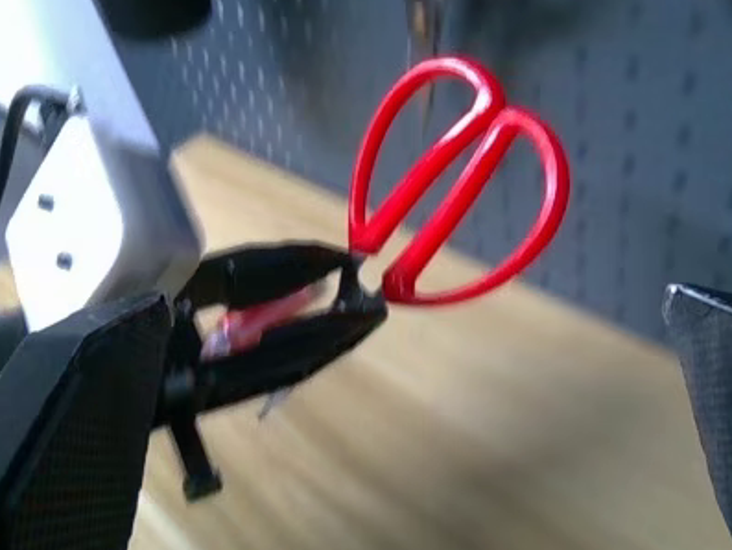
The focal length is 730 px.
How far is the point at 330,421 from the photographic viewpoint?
41.1 cm

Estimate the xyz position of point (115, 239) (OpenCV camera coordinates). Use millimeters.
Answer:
(-65, -9, 186)

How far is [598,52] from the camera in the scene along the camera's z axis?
31.9 cm

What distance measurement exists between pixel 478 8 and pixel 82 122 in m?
0.22

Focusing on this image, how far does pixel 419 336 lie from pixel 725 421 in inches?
13.82

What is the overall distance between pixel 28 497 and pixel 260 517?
0.33 m

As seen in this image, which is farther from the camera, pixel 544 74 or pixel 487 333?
pixel 487 333

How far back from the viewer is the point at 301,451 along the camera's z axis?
0.40m

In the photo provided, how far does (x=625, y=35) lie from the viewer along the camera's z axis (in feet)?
1.00

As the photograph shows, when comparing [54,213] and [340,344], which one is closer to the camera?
[54,213]

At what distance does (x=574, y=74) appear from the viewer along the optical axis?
337mm

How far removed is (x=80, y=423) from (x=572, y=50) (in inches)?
12.10

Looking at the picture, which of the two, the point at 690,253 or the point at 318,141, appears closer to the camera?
the point at 690,253

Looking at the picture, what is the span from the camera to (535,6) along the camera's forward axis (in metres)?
0.33

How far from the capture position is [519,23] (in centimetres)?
33.9

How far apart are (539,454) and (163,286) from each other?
0.759 ft

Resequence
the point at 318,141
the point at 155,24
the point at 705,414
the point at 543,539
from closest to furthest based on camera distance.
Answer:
the point at 705,414 → the point at 543,539 → the point at 155,24 → the point at 318,141

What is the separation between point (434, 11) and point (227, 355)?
8.04 inches

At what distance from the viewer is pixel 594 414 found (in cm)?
36.8

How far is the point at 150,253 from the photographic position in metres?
0.19

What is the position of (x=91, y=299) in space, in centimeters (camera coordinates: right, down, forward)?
(-7.4, 0.7, 19.4)

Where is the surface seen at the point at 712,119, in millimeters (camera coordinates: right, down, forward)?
(144, -65, 302)

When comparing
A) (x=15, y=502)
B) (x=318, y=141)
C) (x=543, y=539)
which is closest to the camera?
(x=15, y=502)
